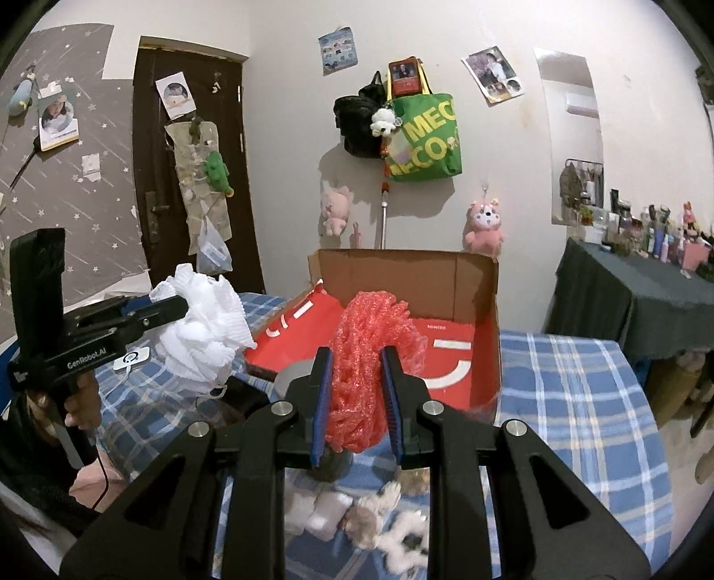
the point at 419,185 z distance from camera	124.1 centimetres
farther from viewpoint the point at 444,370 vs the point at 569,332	the point at 569,332
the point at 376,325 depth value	13.0 centimetres
